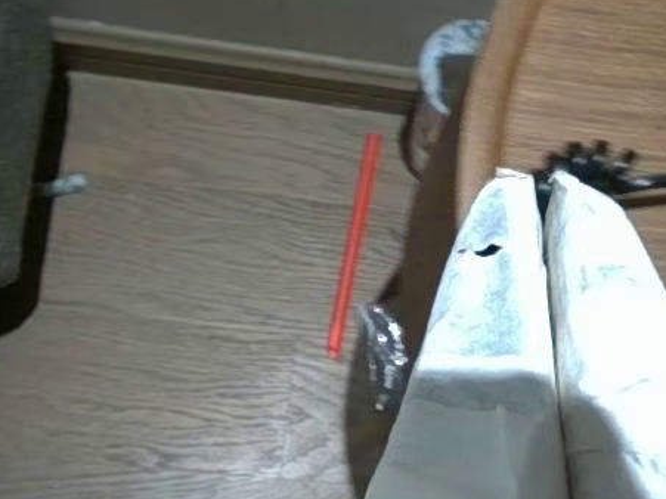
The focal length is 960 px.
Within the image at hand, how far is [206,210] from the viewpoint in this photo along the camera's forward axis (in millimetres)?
948

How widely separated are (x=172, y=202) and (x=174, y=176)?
0.03 m

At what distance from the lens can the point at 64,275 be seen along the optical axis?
92.0cm

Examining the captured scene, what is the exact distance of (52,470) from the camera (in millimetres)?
867

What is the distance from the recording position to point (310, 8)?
0.83 meters

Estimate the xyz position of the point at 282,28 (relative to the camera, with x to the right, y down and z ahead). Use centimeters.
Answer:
(-4.2, -19.6, 86.6)

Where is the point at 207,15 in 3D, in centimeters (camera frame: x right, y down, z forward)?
(-10.7, -20.5, 86.2)

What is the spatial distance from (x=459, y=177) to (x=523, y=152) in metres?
0.03

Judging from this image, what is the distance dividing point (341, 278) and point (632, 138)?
61.3cm

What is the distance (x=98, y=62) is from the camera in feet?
3.14

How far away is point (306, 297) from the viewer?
0.93m

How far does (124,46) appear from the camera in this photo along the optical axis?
922 millimetres

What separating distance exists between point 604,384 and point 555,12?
284 mm

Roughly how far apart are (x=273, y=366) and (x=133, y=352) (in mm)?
127

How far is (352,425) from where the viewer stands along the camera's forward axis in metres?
0.89

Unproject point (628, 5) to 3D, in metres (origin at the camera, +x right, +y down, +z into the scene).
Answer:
(0.111, -0.092, 0.349)

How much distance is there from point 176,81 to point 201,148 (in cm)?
7.4

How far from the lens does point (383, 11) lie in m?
0.81
